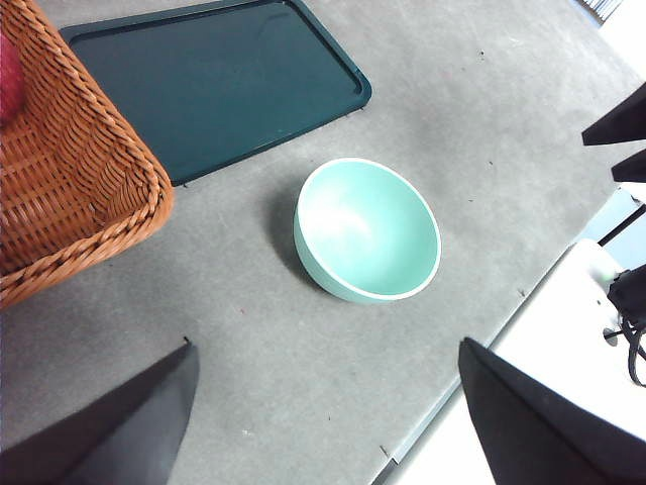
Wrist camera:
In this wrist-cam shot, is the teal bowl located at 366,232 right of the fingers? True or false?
True
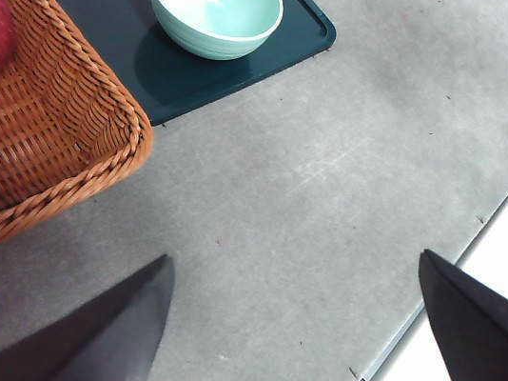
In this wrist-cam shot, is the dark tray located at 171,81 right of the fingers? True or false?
False
